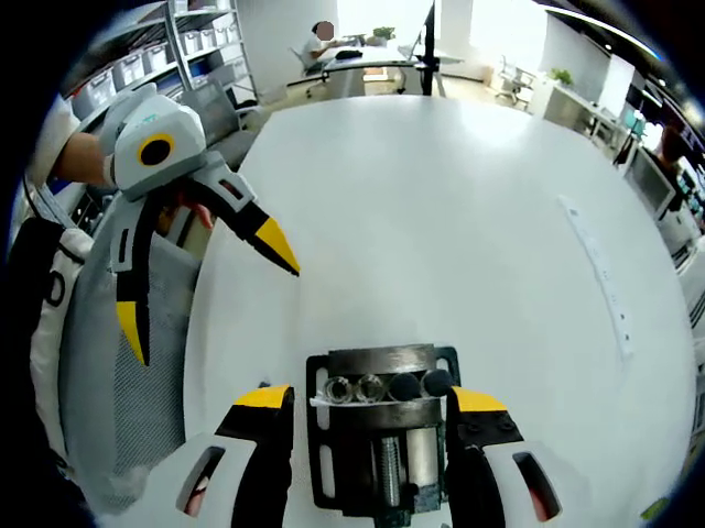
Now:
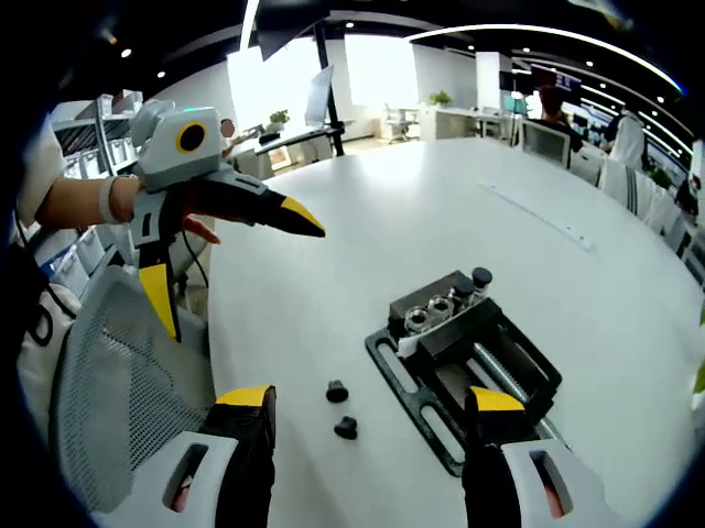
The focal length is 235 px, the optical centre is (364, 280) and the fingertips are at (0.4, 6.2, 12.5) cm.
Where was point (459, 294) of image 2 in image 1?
[394, 393]
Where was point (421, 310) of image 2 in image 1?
[347, 381]
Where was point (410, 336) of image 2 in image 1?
[324, 399]
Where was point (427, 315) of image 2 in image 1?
[352, 389]
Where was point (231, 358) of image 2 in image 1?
[211, 315]
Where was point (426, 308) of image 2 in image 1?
[355, 382]
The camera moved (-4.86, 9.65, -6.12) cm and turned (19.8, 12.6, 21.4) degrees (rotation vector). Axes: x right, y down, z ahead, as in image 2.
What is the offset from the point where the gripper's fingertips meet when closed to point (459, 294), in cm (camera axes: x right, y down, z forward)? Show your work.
In image 1: (394, 393)
Lens distortion: small
Corrected for the turn = (394, 393) rotated by (-19.8, -12.6, -21.4) degrees = (410, 496)
Shift in y = 496 - 294 = 202 px
Pixels from centre = 496 - 280 = 216 px
Depth = (focal length * move down - pixels from centre * move ahead) / shift = (235 * 9.65 - 216 * (-6.12)) / 202 = (2267.75 - (-1321.92)) / 202 = 3589.67 / 202 = 17.8 cm
Right of the camera: about 7.7 cm
Down from the camera: about 1.1 cm
Offset = (right, down, depth) - fingertips = (7.7, 1.1, 17.8) - (0.4, 6.2, 12.5) = (7.3, -5.1, 5.3) cm
Between the fingers? no
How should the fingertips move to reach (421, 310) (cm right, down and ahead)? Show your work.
In image 1: (347, 381)
Lens distortion: small
Corrected for the turn = (347, 381) rotated by (-19.8, -12.6, -21.4) degrees = (351, 513)
Shift in y = 513 - 310 = 203 px
Pixels from centre = 513 - 280 = 233 px
Depth = (focal length * move down - pixels from centre * move ahead) / shift = (235 * 9.65 - 233 * (-6.12)) / 203 = (2267.75 - (-1425.96)) / 203 = 3693.71 / 203 = 18.2 cm
Right of the camera: about 4.6 cm
Down from the camera: about 2.4 cm
Offset = (right, down, depth) - fingertips = (4.6, 2.4, 18.2) - (0.4, 6.2, 12.5) = (4.2, -3.8, 5.7) cm
Between the fingers? no
